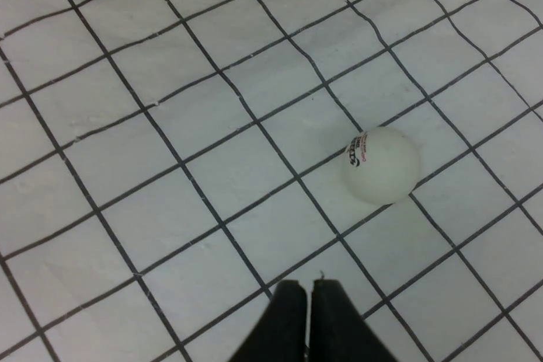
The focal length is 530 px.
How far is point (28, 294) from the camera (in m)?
0.249
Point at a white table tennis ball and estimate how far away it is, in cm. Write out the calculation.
Position in the image: (380, 164)
Endpoints: (358, 197), (404, 135)
Span in pixels = √((404 - 358)² + (197 - 135)²) = 77 px
Actual span ≈ 3.9 cm
Depth = focal length × actual span / span in pixels = 530 × 3.9 / 77 = 26.8 cm
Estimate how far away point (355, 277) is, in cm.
27.1
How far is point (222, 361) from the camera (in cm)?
24.9
